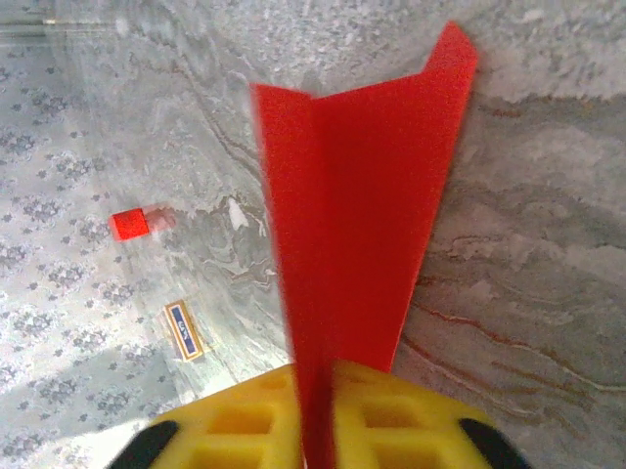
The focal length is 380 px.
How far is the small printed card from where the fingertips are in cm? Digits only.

32.3

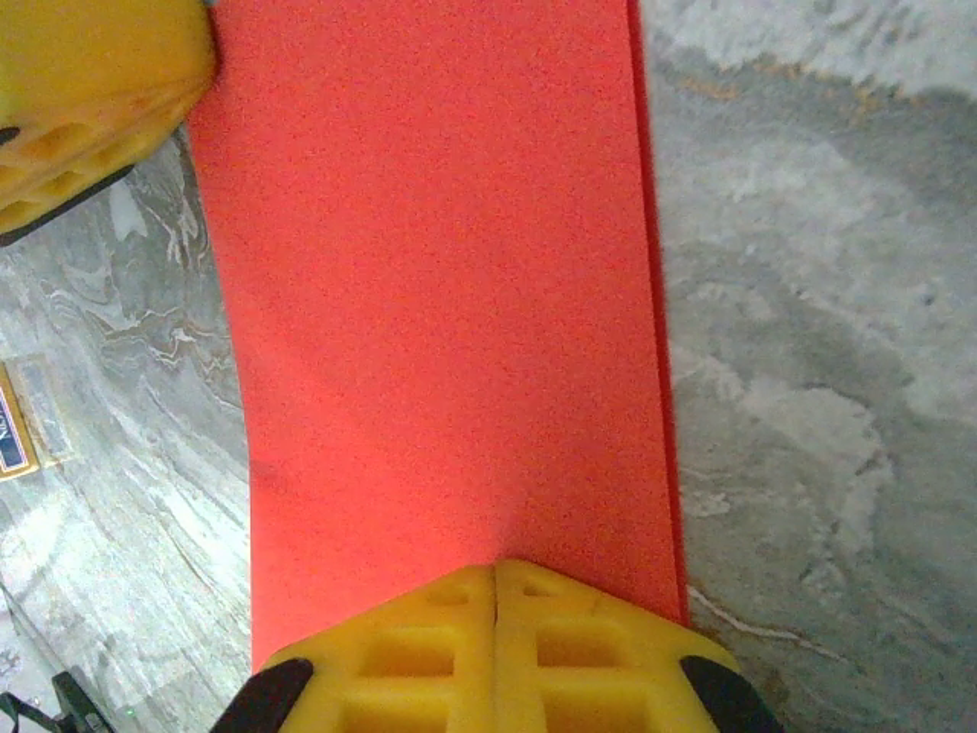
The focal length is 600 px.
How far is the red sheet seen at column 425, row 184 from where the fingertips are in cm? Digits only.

6.3

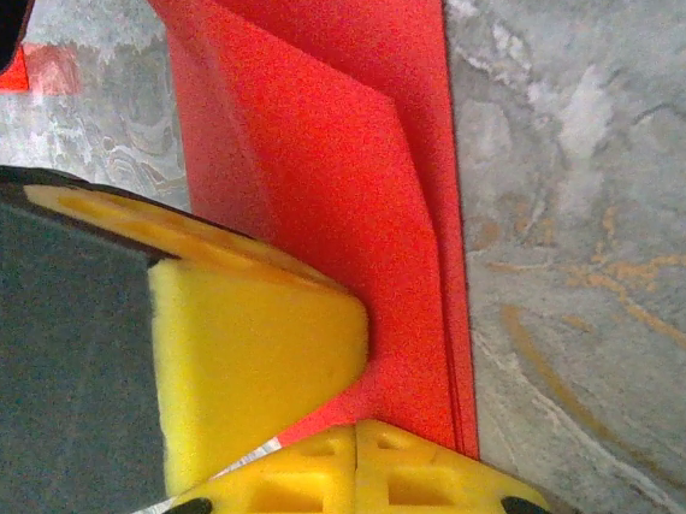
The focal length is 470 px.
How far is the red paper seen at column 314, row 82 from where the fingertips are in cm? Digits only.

7.0

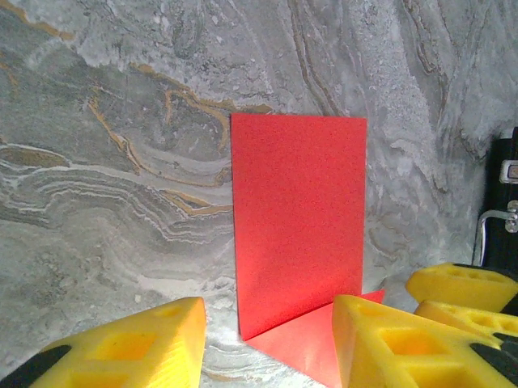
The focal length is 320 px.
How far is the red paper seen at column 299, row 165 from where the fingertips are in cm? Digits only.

8.6

